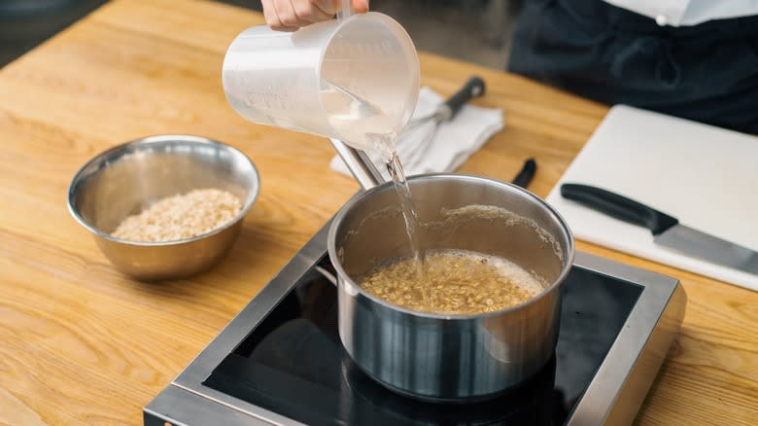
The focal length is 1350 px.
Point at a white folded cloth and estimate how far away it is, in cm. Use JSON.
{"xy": [444, 138], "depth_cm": 142.0}
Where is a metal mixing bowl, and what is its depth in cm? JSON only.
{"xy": [155, 182], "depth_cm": 130.5}
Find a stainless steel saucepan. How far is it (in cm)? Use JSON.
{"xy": [447, 337], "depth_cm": 97.8}
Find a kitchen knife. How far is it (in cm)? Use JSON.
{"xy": [664, 229], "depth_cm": 125.2}
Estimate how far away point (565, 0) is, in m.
1.522
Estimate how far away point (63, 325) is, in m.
1.176
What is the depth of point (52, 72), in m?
1.563
